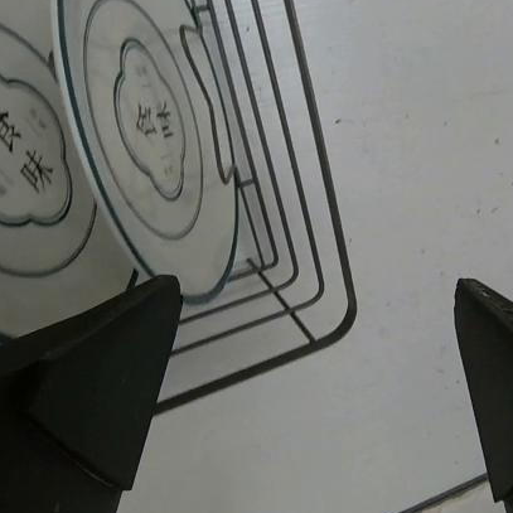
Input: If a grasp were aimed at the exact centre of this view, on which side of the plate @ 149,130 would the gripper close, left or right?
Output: Right.
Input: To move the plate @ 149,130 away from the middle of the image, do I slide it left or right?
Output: Left.
